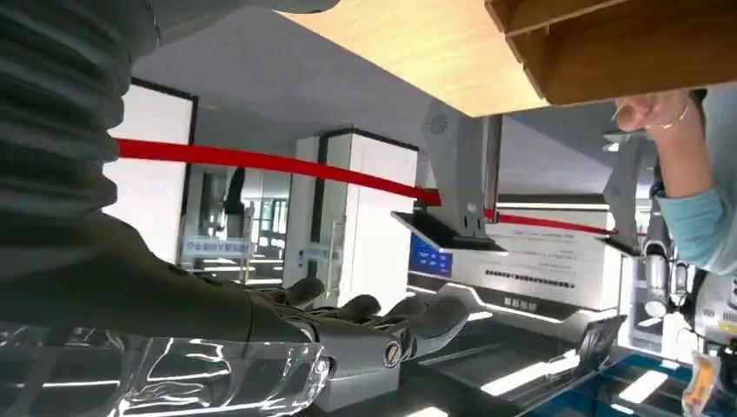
Find the depth of the spot at (714, 260). Measure in centimeters.
Measured from the camera, the spot at (714, 260) is 71.9cm away.
What's the z-distance of the spot at (709, 49) from the camera, in centimeters?
The camera depth at the spot at (709, 49) is 20.4cm.
Measure the straight-line distance from the spot at (677, 30) to the spot at (522, 31). Measure in centimeters.
As the crow flies, the spot at (677, 30) to the spot at (522, 31) is 8.9cm.
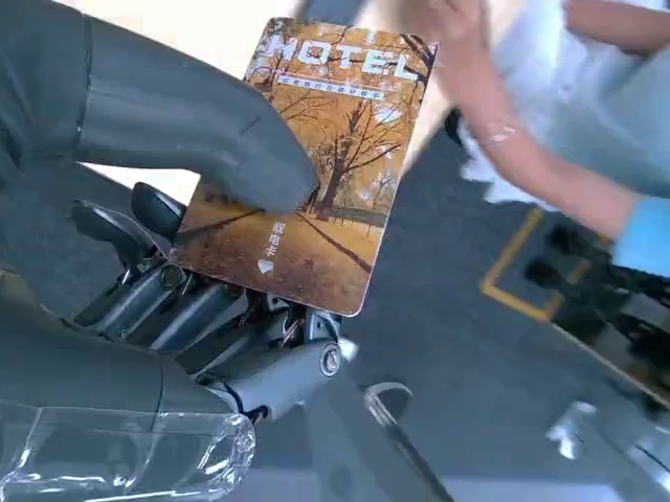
Find the depth of the spot at (646, 123). Measure in centimeters.
Measured from the camera, the spot at (646, 123) is 71.1cm away.
What's the z-distance of the spot at (590, 265) from the camera, in centimeters?
The camera depth at the spot at (590, 265) is 221.7cm.
Measure the straight-line distance from the spot at (572, 264) to the spot at (576, 147). Measure in centimeters.
As the crow flies, the spot at (572, 264) to the spot at (576, 147) is 162.4cm.
